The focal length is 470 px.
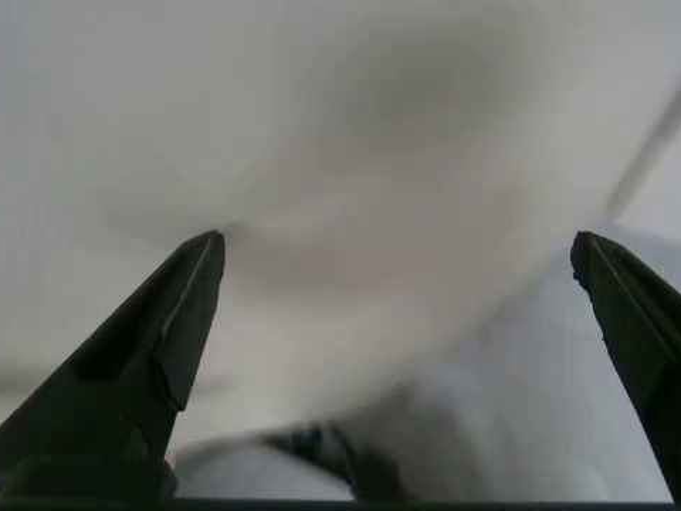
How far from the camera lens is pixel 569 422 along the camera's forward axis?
0.602m

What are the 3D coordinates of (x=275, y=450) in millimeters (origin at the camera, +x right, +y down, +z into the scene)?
(-67, 206, 497)

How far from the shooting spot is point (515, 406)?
627 mm

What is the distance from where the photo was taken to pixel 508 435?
622mm

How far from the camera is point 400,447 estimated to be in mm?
666

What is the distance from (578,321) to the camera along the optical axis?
2.071ft

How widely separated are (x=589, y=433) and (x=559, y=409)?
4.5 centimetres

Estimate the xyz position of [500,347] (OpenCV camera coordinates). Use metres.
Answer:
(0.230, 0.131, 0.654)

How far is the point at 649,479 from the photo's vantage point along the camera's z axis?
22.04 inches

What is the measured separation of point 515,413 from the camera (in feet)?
2.051

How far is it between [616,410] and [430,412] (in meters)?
0.244

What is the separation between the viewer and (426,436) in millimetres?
656

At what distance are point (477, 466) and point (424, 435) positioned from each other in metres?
0.081

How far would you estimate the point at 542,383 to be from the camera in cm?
62.4

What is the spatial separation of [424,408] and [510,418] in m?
0.118

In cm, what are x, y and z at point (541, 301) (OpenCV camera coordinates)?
(29.0, 6.6, 65.4)
